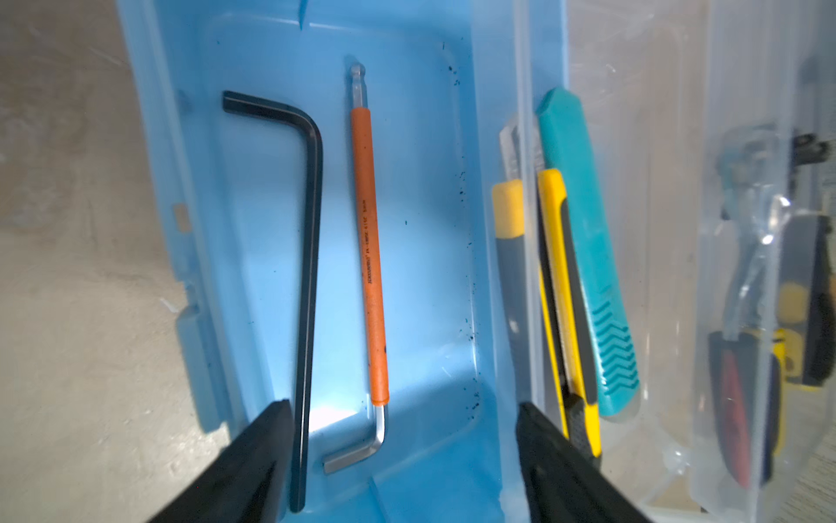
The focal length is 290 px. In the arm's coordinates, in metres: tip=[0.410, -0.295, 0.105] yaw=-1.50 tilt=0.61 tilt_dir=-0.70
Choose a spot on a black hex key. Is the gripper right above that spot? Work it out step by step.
Black hex key: at (311, 271)
Spot straight below the gripper: (335, 341)
Gap right in the image ≈ -0.013 m
Gap up in the image ≈ 0.038 m
Image right, in the arm's axes = (cos(yaw), sin(yaw)) = (cos(-1.50), sin(-1.50)) = (0.071, -0.997)
Image up, in the arm's axes = (-sin(yaw), cos(yaw)) = (0.997, 0.071)
Move = gap right × image right + gap up × image up = -0.013 × (0.071, -0.997) + 0.038 × (0.997, 0.071) = (0.037, 0.016) m
Target = tip + move = (0.410, -0.295) + (0.037, 0.016) = (0.447, -0.279) m
Distance to move = √(0.037² + 0.016²) = 0.040 m
Lined up (within 0.02 m)? 0.040 ≥ 0.02, so no
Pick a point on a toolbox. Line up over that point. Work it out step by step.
Toolbox: at (416, 181)
Spot straight below the gripper: (335, 341)
Gap right in the image ≈ 0.049 m
Gap up in the image ≈ 0.088 m
Image right, in the arm's axes = (cos(yaw), sin(yaw)) = (cos(-1.50), sin(-1.50)) = (0.071, -0.997)
Image up, in the arm's axes = (-sin(yaw), cos(yaw)) = (0.997, 0.071)
Move = gap right × image right + gap up × image up = 0.049 × (0.071, -0.997) + 0.088 × (0.997, 0.071) = (0.091, -0.043) m
Target = tip + move = (0.410, -0.295) + (0.091, -0.043) = (0.501, -0.338) m
Distance to move = √(0.091² + (-0.043)²) = 0.101 m
Lined up already (within 0.02 m)? 0.101 ≥ 0.02, so no
